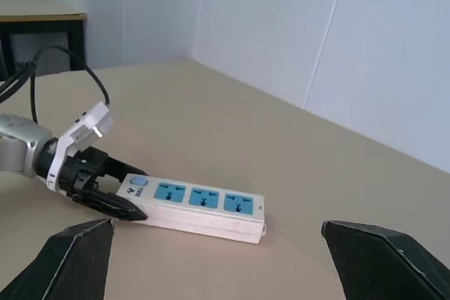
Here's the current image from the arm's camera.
Please work out how wide the power strip @ x=179, y=206 is. Reply in plain English. Roughly 5.9 centimeters.
How long would the power strip @ x=179, y=206 be if I held it up to a ruler? Reply in plain English. Approximately 17.0 centimeters.
